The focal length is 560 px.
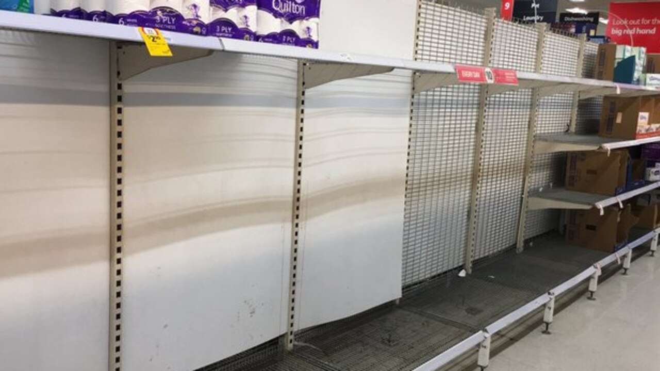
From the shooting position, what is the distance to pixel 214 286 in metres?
2.17

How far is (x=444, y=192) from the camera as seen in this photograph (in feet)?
11.5

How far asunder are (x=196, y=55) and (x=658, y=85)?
4.71 m

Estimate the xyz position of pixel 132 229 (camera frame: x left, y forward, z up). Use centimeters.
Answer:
(66, 188, -15)

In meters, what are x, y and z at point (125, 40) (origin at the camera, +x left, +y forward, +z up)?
(0.47, 1.29, 0.33)

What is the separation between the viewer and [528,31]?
4.12 m

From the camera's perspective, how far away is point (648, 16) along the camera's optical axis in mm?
8016

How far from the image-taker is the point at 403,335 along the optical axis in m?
2.77

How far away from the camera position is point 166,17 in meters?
1.45

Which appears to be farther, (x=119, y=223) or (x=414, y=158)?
(x=414, y=158)

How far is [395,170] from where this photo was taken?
295cm

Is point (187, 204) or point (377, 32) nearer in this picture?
point (187, 204)

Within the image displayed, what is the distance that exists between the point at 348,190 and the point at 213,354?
3.17 feet

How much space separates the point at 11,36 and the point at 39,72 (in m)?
0.11

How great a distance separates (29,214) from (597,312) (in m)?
3.72

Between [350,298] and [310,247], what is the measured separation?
0.42 meters

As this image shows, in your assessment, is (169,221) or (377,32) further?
(377,32)

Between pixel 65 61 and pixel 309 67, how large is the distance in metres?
0.98

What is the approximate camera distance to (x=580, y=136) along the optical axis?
4918 millimetres

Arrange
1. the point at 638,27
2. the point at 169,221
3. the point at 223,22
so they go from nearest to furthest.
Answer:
the point at 223,22, the point at 169,221, the point at 638,27

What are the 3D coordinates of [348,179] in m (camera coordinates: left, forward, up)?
(-0.09, 2.67, 0.03)

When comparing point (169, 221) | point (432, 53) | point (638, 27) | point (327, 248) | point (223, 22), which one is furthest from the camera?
point (638, 27)

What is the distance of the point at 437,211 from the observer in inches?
136
